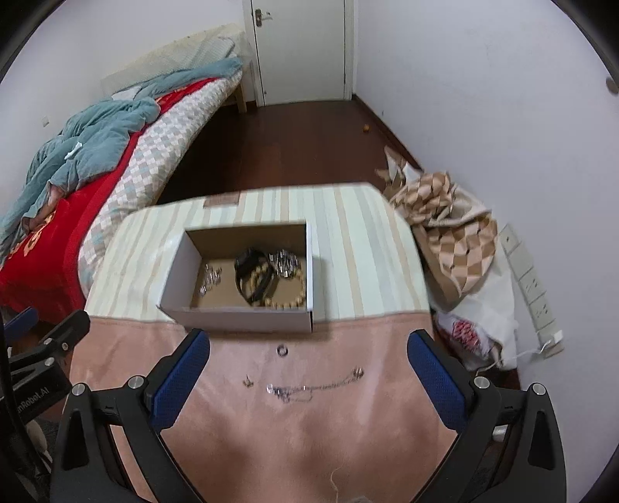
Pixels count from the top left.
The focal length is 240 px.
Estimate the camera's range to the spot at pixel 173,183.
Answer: Approximately 48.1 in
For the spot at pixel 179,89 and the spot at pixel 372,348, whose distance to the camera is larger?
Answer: The spot at pixel 179,89
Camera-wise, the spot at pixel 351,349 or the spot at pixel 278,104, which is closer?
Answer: The spot at pixel 351,349
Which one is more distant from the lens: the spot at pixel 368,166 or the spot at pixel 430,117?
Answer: The spot at pixel 368,166
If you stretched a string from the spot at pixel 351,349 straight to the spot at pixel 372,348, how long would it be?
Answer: Approximately 1.0 in
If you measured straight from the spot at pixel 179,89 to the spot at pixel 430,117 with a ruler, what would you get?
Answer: Approximately 59.8 in
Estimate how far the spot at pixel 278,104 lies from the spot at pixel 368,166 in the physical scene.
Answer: Approximately 52.9 in
